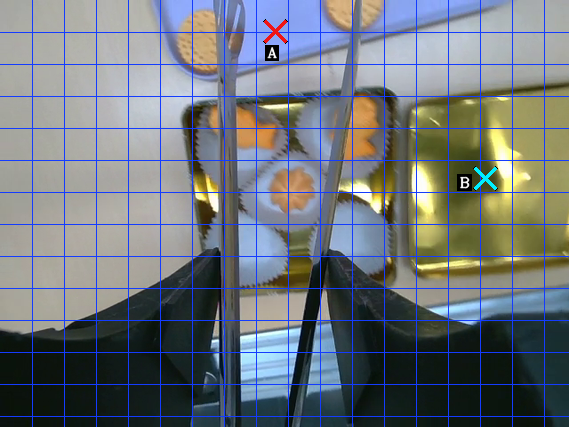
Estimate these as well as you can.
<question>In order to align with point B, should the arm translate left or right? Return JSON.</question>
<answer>{"value": "right"}</answer>
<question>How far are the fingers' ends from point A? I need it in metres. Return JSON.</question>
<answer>{"value_m": 0.230}</answer>
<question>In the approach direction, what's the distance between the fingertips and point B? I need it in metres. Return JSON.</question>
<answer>{"value_m": 0.156}</answer>
